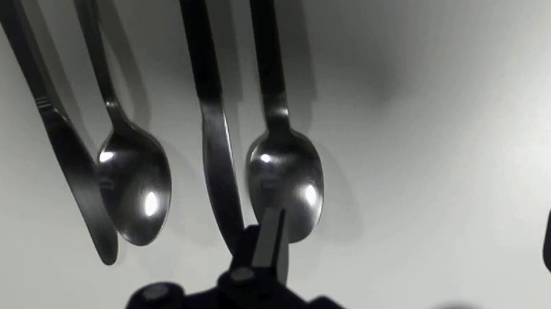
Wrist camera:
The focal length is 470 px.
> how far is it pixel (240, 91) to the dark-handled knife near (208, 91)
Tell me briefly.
The real-world distance between pixel (240, 91) and the dark-handled knife near (208, 91) is approximately 0.6in.
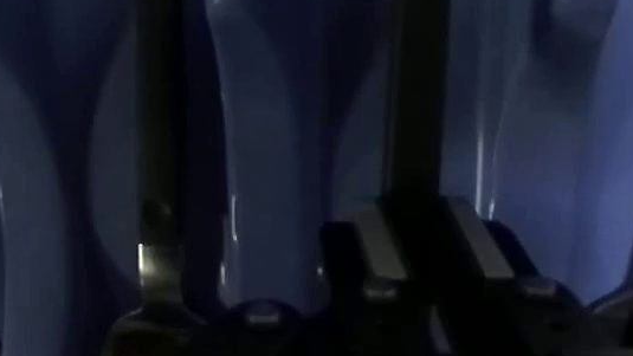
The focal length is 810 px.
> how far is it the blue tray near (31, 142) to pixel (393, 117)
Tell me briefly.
The real-world distance between the blue tray near (31, 142) and pixel (393, 117) is approximately 4.2in.
